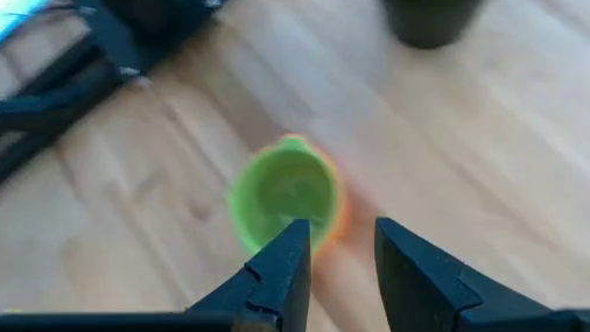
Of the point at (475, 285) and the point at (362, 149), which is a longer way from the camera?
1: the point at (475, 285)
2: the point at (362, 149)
2: the point at (362, 149)

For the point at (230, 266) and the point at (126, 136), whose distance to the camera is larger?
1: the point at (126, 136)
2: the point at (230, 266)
1: the point at (126, 136)

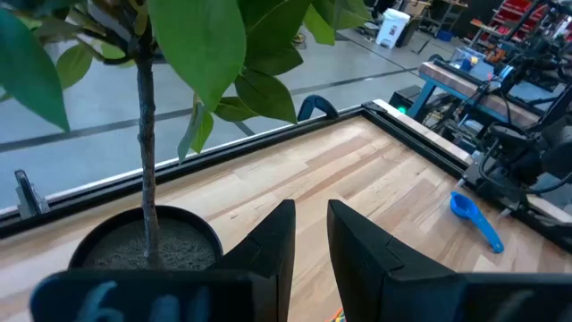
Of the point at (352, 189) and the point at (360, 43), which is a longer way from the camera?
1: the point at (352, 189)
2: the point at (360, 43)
2: the point at (360, 43)

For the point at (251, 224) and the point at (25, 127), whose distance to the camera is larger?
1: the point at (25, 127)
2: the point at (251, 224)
1: the point at (25, 127)

